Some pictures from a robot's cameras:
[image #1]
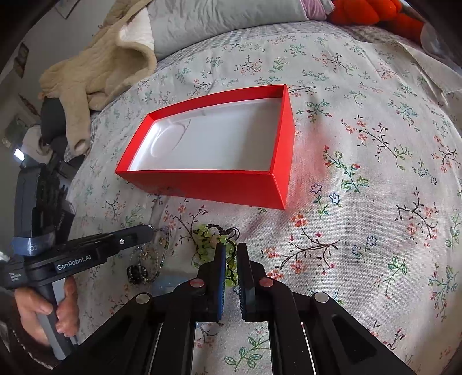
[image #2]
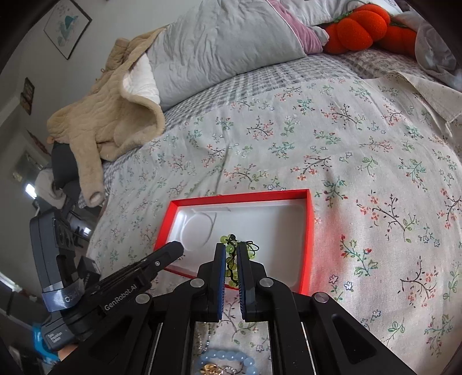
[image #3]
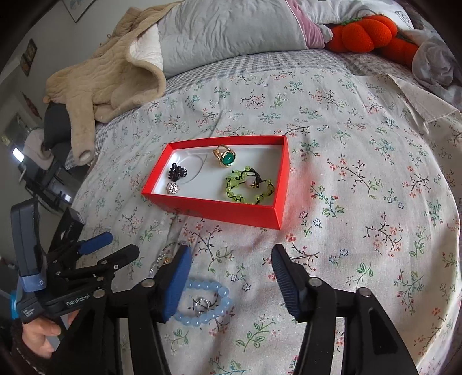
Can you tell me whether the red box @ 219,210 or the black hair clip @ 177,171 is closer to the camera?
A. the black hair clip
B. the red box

B

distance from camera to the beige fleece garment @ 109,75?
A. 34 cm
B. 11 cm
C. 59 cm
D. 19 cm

C

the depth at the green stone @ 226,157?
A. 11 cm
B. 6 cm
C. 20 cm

C

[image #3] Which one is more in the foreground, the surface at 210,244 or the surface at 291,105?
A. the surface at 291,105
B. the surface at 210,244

B

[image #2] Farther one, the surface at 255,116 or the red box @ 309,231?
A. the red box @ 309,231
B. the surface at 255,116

B

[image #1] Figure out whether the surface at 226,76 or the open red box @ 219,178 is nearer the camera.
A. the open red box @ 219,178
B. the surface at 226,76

A

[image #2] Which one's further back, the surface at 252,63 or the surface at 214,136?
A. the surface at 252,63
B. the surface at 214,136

A

